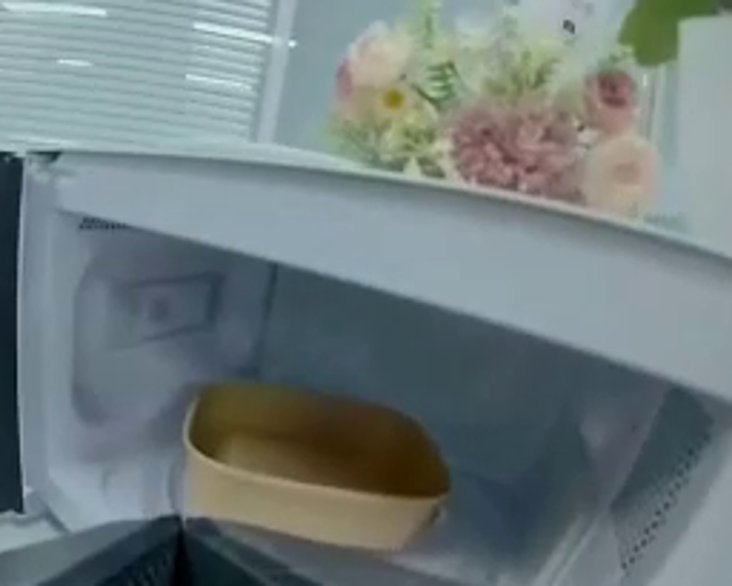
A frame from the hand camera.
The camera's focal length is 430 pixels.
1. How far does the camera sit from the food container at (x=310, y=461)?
31.5 cm
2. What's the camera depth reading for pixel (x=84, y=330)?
23.7 cm
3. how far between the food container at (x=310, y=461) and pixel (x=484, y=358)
15.9 cm
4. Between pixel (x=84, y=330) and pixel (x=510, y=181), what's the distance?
26.1 cm
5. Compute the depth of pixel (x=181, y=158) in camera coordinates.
14.5 cm
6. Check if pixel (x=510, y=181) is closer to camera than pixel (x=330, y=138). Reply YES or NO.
YES
